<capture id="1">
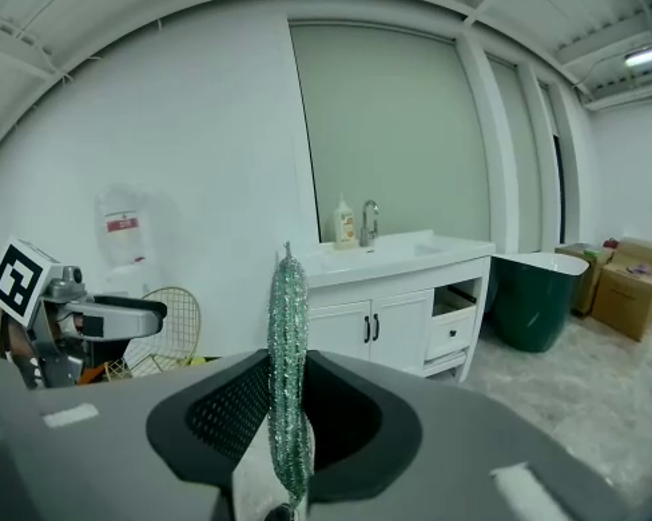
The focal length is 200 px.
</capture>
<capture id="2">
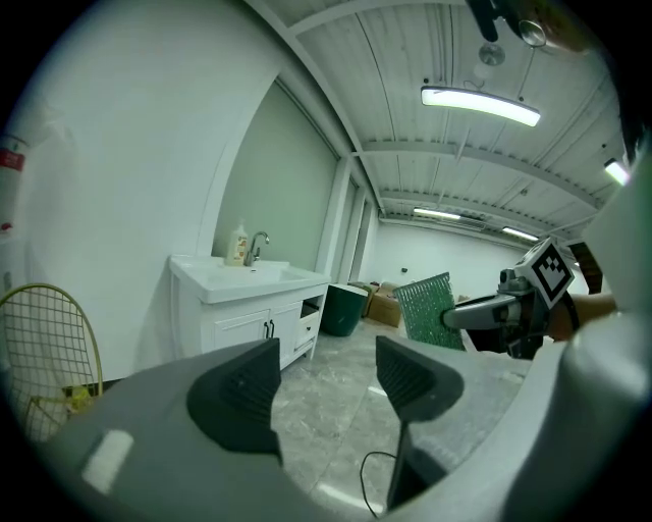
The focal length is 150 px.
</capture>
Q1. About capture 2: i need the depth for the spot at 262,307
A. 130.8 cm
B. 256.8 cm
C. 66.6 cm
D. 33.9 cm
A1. C

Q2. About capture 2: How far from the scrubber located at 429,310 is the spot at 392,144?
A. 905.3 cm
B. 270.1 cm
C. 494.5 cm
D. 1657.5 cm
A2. B

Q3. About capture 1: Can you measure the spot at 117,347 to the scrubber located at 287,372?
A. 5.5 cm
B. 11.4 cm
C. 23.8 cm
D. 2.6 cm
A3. C

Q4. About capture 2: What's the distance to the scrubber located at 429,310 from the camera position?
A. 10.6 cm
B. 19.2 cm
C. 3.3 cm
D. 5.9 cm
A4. B

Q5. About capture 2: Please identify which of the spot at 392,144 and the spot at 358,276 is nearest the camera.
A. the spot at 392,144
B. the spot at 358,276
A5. A

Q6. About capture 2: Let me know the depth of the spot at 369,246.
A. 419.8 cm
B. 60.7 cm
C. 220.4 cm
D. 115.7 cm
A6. A

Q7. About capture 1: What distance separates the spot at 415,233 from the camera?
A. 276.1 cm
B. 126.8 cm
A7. B

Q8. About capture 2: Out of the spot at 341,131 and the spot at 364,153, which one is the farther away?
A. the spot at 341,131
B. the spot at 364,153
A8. B

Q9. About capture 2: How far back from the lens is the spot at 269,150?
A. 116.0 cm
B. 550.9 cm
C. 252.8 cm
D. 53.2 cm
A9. A

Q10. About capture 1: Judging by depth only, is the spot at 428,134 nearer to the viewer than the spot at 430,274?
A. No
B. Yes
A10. A

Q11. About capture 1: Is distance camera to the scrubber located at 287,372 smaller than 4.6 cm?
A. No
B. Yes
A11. A

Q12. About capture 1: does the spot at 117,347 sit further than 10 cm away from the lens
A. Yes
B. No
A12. A

